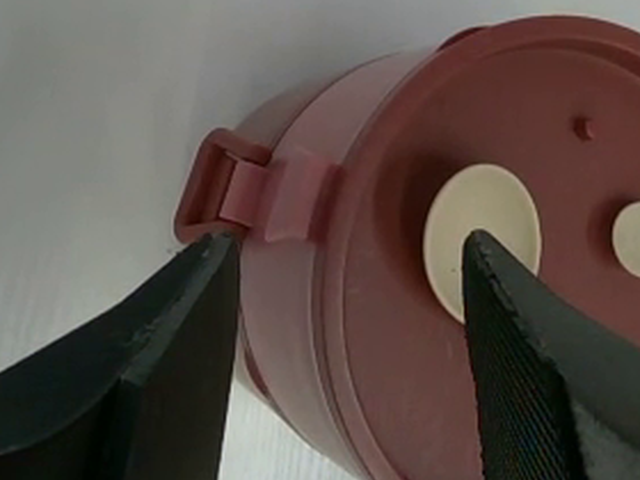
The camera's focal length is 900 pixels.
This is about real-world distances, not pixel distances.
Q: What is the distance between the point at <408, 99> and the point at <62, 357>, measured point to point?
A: ~136 millimeters
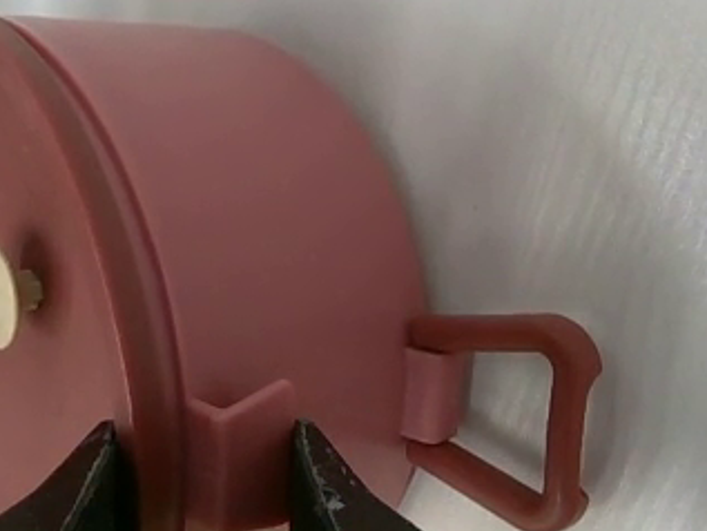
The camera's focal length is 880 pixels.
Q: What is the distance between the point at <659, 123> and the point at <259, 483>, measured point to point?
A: ~82 millimeters
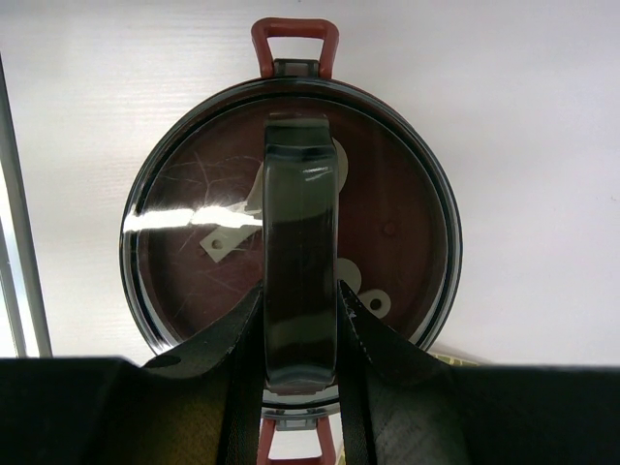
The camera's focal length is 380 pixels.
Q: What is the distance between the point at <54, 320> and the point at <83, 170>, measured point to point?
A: ~136 millimeters
